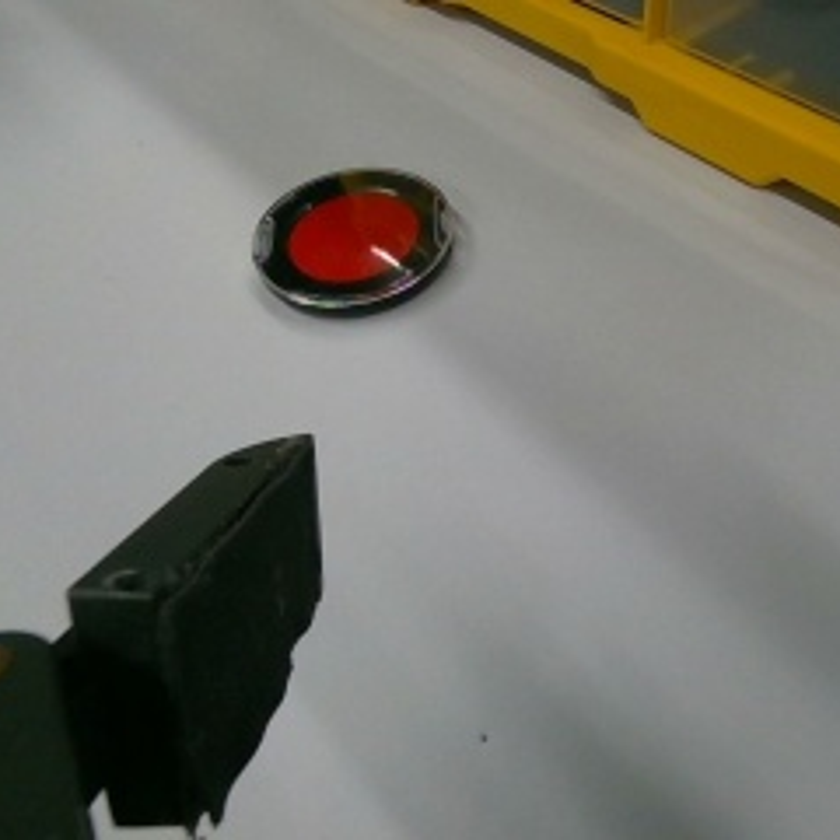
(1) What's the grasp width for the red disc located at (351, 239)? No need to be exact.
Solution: around 4 cm
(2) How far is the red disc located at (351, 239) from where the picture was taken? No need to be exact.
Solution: around 23 cm
